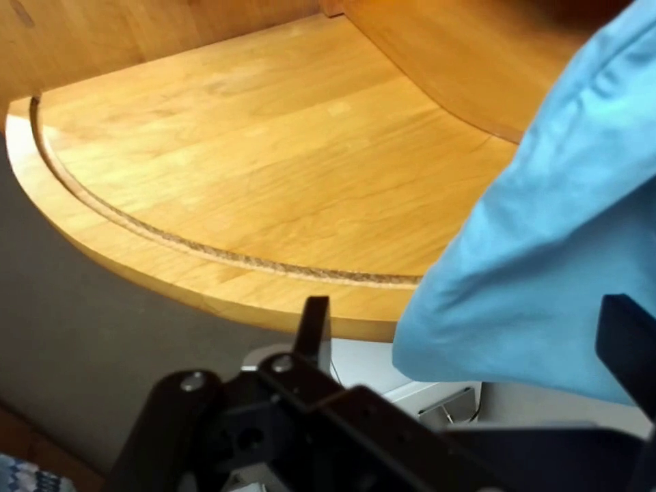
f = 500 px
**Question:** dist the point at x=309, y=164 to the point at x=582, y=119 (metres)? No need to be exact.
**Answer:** Approximately 0.20 metres

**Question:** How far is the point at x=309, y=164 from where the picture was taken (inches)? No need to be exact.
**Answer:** Approximately 12 inches

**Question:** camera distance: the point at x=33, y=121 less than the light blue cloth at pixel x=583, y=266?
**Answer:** No

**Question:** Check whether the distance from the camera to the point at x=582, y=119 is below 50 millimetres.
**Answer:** No

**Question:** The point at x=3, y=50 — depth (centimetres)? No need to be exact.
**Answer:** Approximately 41 centimetres

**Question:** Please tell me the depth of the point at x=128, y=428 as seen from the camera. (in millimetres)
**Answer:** Approximately 1827 millimetres

